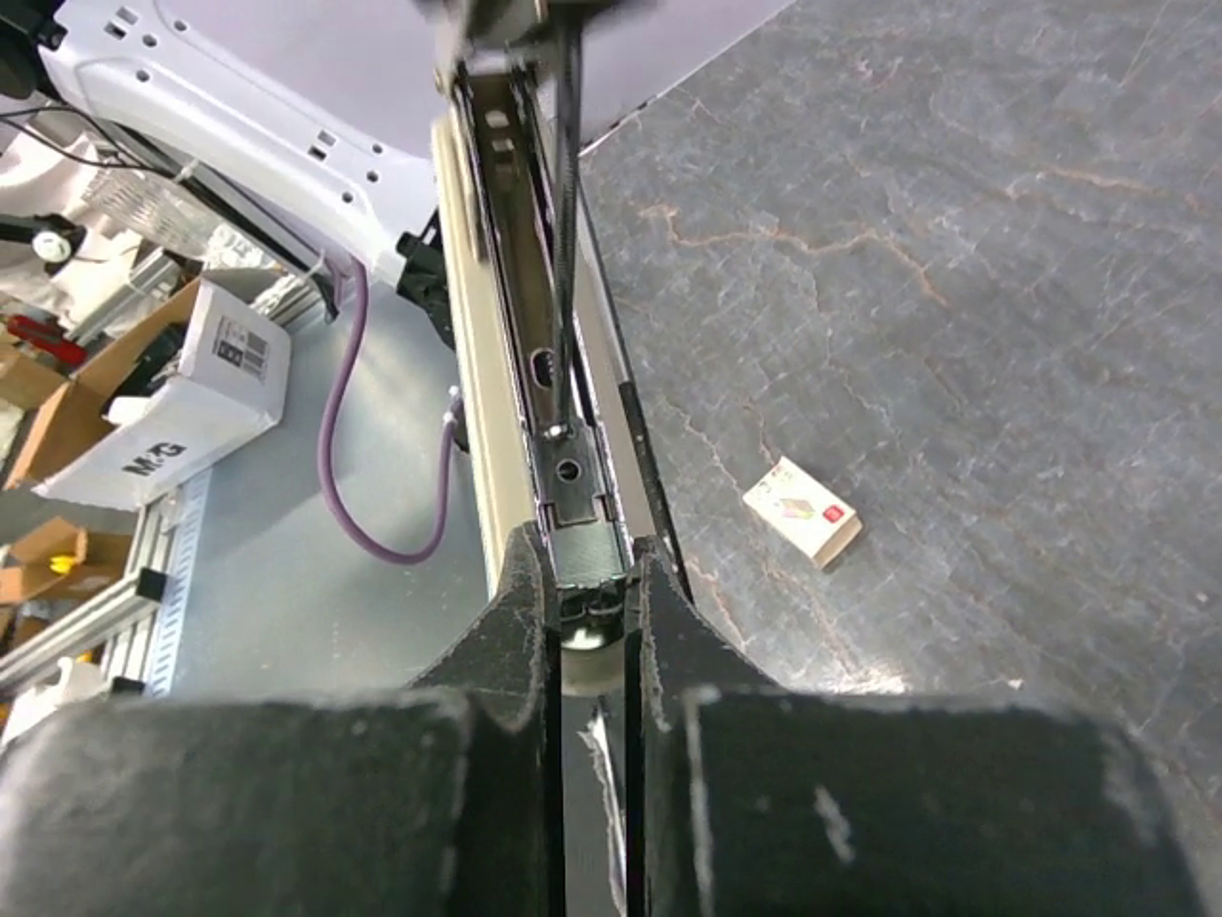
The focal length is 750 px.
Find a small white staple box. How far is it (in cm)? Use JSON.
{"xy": [795, 505], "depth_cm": 37.2}
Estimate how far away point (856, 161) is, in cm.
48.1
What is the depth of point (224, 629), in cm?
62.1
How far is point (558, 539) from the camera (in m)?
0.130
